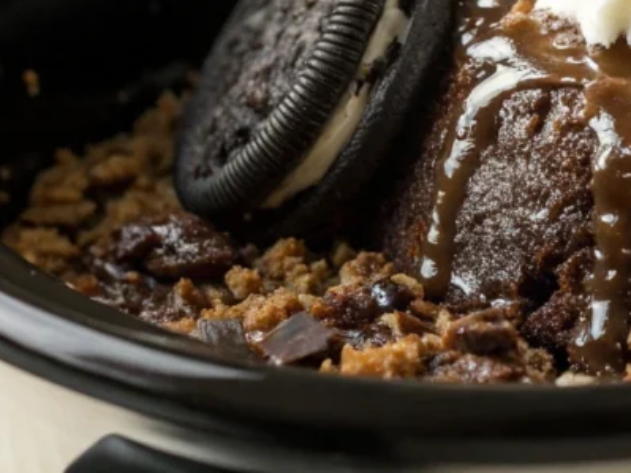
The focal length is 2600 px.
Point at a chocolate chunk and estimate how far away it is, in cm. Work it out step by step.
Position in the image: (173, 249)
Edge pixels: (108, 239), (236, 255)
Span in the image = sqrt((236 - 108)**2 + (255 - 239)**2) = 129 px
Physical span ~ 1.7 cm
Distance = focal length * physical span / span in the image = 2600 * 1.7 / 129 = 34.3 cm
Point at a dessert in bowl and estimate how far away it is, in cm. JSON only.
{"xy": [582, 86], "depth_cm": 31.6}
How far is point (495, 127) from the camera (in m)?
0.325
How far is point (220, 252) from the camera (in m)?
0.341
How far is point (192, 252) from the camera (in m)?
0.342
